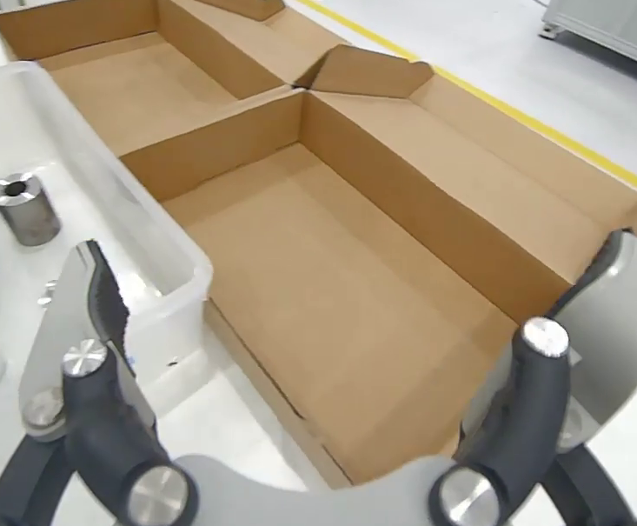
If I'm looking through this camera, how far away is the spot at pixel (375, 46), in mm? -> 2053
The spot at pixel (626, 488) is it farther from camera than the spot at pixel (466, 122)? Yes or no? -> no
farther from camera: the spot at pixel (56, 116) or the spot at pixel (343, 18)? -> spot at pixel (343, 18)
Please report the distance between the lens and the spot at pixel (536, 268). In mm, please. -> 331
